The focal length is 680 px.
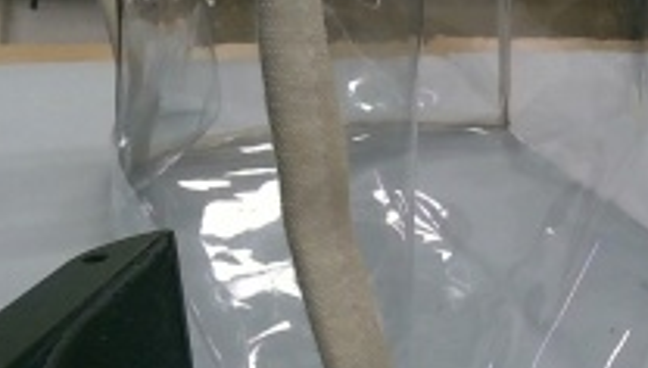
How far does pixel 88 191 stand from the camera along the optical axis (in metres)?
0.290

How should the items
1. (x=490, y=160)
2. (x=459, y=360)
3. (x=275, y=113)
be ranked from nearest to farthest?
(x=275, y=113)
(x=459, y=360)
(x=490, y=160)

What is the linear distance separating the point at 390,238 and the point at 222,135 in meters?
0.111

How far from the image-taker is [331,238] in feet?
0.318

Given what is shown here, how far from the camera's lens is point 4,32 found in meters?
2.199

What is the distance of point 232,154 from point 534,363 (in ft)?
0.566

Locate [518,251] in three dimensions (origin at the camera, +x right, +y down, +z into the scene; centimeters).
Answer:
(8.0, 2.7, 26.9)

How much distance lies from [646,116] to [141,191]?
0.307 meters

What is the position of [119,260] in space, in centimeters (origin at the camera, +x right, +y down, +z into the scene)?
(-2.3, 0.9, 8.4)

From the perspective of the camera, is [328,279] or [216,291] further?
[216,291]

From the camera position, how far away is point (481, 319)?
0.229m

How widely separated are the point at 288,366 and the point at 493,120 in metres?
0.228

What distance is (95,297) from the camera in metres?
0.075

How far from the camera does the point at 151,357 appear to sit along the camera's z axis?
84 mm

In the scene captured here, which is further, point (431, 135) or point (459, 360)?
point (431, 135)

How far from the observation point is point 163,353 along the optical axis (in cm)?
8.7

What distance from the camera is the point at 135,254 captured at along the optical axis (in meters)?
0.085

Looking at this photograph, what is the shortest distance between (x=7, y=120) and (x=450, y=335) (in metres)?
0.233

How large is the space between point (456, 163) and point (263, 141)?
0.310 feet

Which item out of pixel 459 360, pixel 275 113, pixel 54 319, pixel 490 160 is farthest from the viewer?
pixel 490 160

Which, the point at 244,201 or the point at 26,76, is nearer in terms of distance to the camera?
the point at 244,201

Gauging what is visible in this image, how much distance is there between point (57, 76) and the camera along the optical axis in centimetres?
39.0

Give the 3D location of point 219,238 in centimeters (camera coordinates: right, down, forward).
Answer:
(-3.8, 2.1, 26.7)
